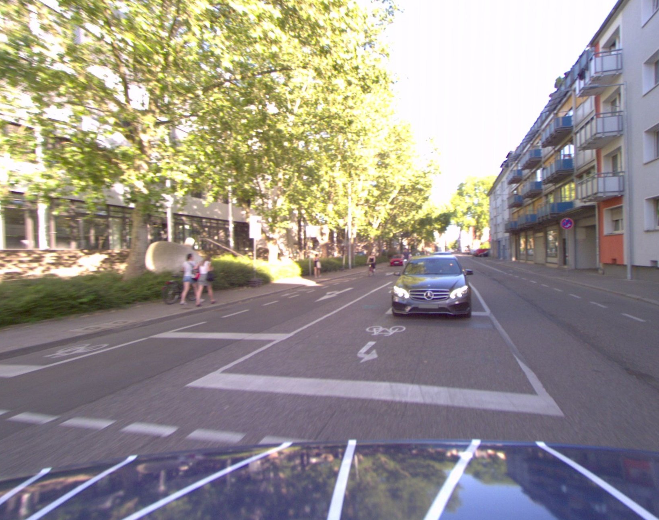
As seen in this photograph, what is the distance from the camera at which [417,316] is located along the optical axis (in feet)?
30.6

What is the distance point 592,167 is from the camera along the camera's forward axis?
64.3ft

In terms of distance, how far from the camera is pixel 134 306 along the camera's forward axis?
39.4 feet

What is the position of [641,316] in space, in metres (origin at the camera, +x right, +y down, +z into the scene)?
(7.69, 1.40, 8.50)

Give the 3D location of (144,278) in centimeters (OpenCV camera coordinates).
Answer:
(-633, 63, 1311)

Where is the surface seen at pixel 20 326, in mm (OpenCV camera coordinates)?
(-7103, 1548, 9001)

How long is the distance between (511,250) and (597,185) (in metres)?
31.7

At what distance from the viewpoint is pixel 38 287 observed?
10529mm

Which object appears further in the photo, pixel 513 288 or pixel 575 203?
pixel 575 203

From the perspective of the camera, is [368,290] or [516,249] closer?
[368,290]

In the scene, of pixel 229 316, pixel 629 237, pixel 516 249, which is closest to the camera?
pixel 229 316

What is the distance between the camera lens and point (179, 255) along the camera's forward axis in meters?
15.2

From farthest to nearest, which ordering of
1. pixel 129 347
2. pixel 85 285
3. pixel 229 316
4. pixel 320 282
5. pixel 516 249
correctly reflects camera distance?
1. pixel 516 249
2. pixel 320 282
3. pixel 85 285
4. pixel 229 316
5. pixel 129 347

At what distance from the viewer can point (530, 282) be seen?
715 inches

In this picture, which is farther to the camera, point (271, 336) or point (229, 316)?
point (229, 316)

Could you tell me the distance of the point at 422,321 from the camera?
28.5 ft

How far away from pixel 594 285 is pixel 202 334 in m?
15.5

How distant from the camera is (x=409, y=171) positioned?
1716 inches

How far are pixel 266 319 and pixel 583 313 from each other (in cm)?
842

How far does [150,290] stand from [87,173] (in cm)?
400

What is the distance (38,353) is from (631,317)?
42.6 ft

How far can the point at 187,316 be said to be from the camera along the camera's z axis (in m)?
11.2

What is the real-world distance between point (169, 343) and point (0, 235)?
1908cm
